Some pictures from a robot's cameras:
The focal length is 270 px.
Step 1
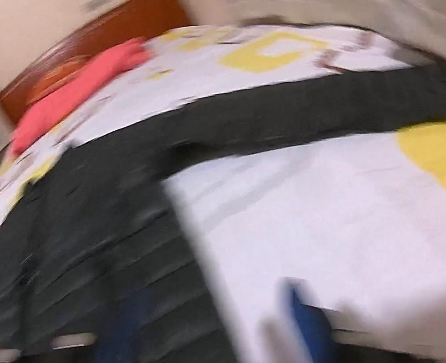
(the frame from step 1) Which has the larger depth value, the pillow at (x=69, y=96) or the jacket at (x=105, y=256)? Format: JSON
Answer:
{"value": "pillow"}
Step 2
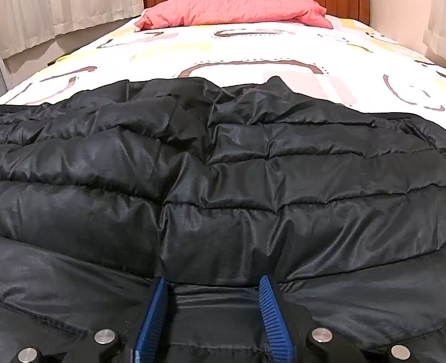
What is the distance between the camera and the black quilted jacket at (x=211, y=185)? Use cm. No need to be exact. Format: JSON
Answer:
{"value_cm": 12}
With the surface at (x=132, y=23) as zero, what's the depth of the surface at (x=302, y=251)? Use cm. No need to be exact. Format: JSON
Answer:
{"value_cm": -110}
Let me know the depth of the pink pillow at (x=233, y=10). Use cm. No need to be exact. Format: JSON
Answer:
{"value_cm": 100}
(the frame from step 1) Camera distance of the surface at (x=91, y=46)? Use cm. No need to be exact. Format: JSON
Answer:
{"value_cm": 140}
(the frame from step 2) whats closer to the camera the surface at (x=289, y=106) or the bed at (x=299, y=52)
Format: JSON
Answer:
{"value": "surface at (x=289, y=106)"}
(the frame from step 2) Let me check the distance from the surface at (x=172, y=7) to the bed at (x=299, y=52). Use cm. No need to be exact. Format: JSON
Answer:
{"value_cm": 82}
